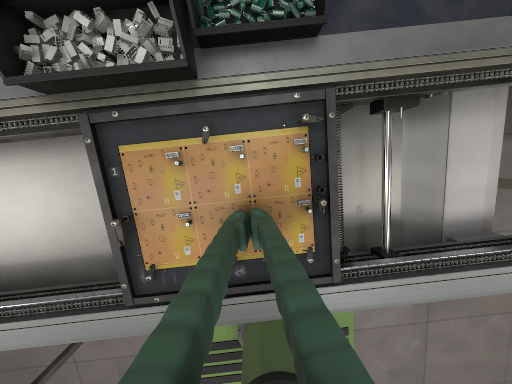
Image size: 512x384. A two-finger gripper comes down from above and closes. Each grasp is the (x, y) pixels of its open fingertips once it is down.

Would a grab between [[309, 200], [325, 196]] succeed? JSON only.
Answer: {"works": true}

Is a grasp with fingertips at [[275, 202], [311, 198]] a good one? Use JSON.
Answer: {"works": false, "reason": "misses"}

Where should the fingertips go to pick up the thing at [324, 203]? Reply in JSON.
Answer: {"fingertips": [[312, 186], [324, 219]]}

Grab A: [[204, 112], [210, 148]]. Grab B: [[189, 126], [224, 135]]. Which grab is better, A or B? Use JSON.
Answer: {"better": "B", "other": "slips"}

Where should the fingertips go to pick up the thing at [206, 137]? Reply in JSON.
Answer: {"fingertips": [[188, 144], [225, 127]]}

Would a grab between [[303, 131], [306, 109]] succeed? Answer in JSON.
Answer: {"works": true}

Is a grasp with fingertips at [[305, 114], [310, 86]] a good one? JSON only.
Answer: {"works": false, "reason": "finger_hits_object"}

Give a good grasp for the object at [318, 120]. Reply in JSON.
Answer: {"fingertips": [[306, 134], [311, 107]]}

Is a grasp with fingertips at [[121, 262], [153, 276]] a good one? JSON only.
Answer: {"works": false, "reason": "blocked"}

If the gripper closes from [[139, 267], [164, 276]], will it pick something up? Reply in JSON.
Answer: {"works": true}

